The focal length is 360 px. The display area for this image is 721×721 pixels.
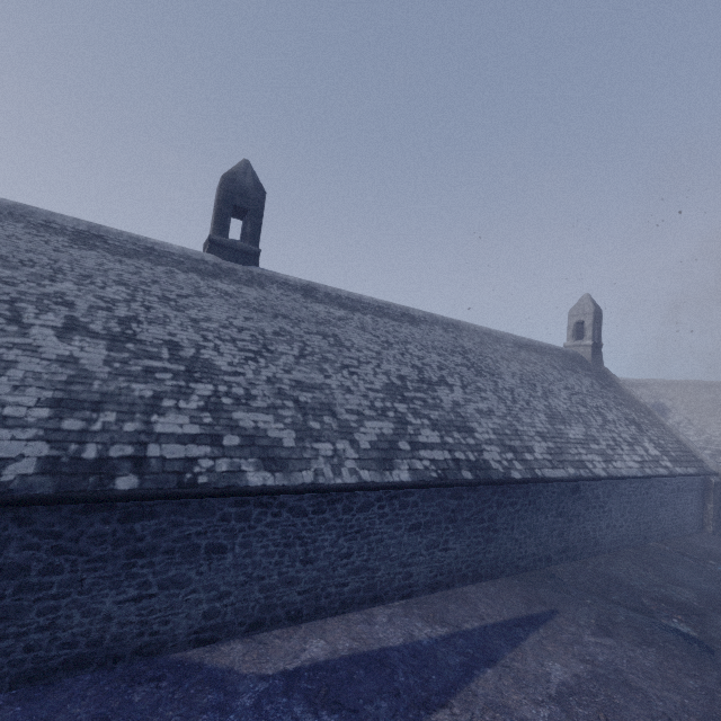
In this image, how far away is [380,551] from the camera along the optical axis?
852 cm

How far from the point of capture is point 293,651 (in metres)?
6.73

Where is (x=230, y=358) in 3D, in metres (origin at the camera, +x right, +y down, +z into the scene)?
(-3.40, -0.04, 9.41)

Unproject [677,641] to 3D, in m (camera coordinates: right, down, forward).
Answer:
(7.43, 6.58, 8.45)

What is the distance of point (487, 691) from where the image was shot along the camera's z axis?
634 cm

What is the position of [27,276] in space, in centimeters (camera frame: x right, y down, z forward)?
(-786, -198, 851)

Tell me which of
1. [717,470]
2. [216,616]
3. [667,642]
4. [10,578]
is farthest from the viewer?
[717,470]

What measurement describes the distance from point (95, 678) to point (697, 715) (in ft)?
33.5

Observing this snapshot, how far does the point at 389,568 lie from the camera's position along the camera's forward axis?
28.3ft

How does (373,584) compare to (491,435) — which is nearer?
(373,584)

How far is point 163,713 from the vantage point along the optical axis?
524 cm

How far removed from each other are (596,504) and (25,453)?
1624 centimetres

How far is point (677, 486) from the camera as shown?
1656 cm

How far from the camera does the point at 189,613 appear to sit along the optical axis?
256 inches

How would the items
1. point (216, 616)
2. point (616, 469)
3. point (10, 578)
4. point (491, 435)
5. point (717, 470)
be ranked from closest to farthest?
point (10, 578) < point (216, 616) < point (491, 435) < point (616, 469) < point (717, 470)

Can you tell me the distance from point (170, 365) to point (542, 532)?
12019mm

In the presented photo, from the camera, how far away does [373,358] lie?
12523 mm

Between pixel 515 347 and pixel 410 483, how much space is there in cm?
1352

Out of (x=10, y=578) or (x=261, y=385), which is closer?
(x=10, y=578)

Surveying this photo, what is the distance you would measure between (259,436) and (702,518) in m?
22.5

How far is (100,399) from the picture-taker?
6.90 meters

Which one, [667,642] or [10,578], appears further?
[667,642]

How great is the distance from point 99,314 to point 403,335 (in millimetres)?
10295
